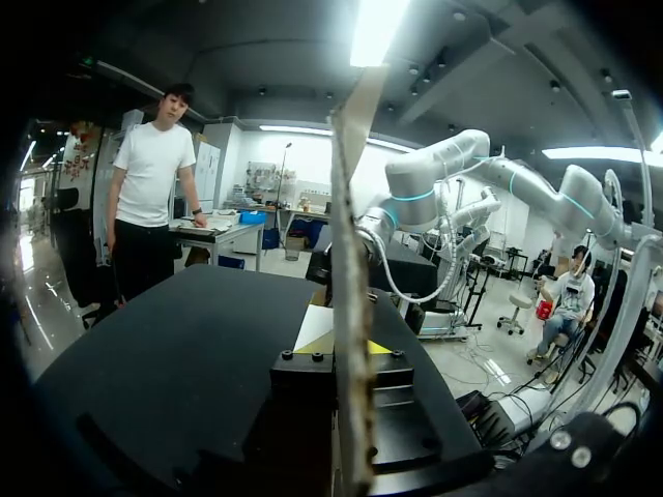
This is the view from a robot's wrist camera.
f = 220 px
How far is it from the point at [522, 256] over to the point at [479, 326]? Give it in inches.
I get 150.5 inches.
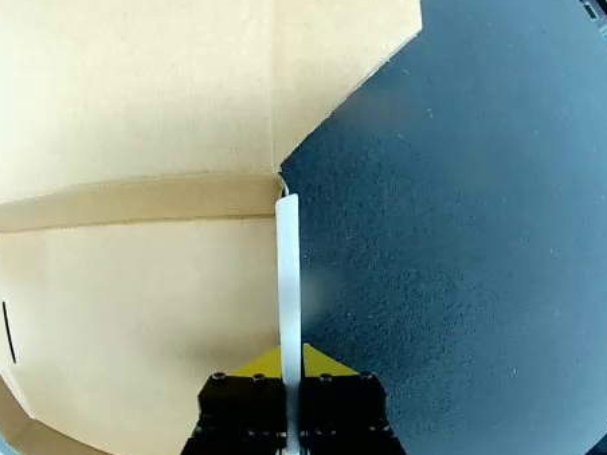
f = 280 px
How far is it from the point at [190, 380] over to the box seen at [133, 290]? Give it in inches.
I get 1.8 inches.
